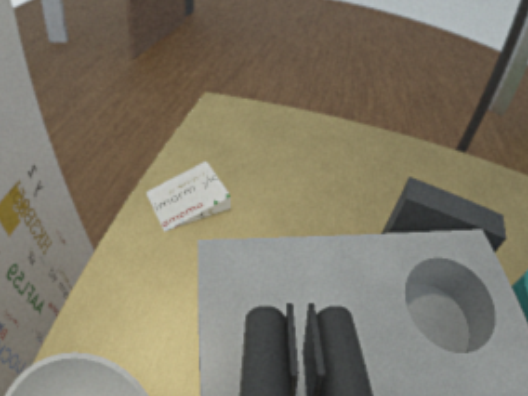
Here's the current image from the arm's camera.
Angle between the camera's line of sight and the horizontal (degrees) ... 45 degrees
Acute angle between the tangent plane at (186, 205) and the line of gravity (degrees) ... 77 degrees
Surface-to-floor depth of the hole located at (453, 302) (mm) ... 24 mm
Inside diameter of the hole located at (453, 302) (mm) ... 48 mm
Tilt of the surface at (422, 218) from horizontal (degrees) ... 90 degrees
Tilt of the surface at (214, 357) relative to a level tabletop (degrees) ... 0 degrees
